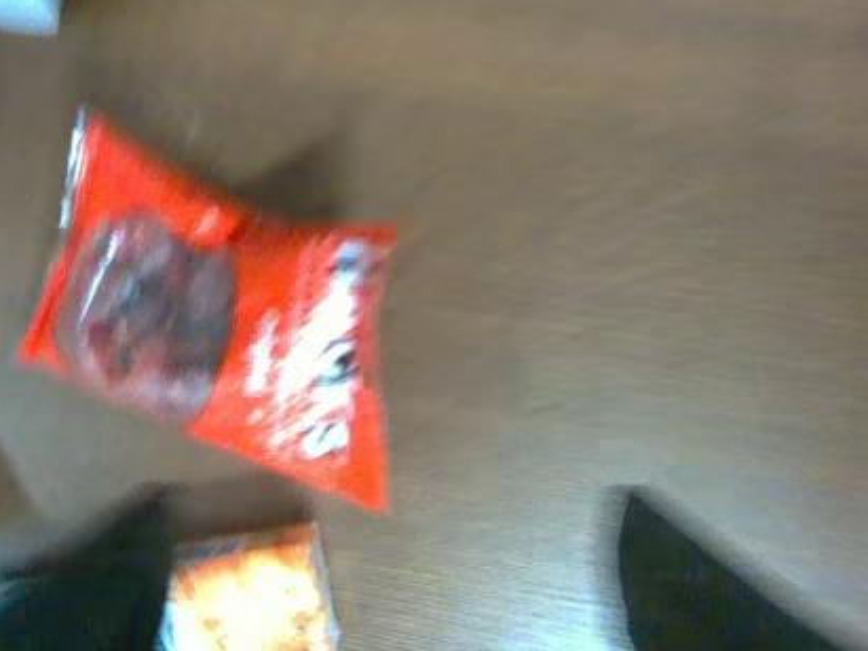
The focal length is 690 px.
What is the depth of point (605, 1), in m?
0.286
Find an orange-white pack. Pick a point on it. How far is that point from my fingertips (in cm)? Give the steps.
Where the fingertips would meet: at (389, 519), depth ≈ 9.5 cm
Orange-white pack: at (208, 311), depth ≈ 26.2 cm
Forward = object depth − fingertip depth = 26.2 − 9.5 = 16.7 cm
Right of the fingertips ≈ -7.0 cm
Down from the fingertips ≈ -1.8 cm
Straight-line distance = √(forward² + right² + down²) = √(16.7² + (-7.0)² + (-1.8)²) = 18.2 cm
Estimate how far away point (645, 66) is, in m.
0.285
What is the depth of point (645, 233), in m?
0.285
